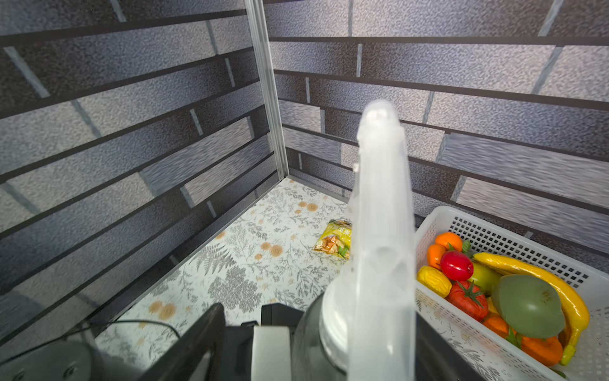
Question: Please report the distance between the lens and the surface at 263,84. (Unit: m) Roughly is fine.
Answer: about 0.74 metres

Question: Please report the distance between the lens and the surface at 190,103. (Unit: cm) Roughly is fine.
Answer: about 57 centimetres

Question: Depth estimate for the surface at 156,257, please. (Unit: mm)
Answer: about 628 millimetres

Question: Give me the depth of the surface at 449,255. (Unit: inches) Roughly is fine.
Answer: about 19 inches

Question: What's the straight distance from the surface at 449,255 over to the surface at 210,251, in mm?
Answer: about 654 millimetres

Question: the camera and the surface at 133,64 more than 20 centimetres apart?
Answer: yes

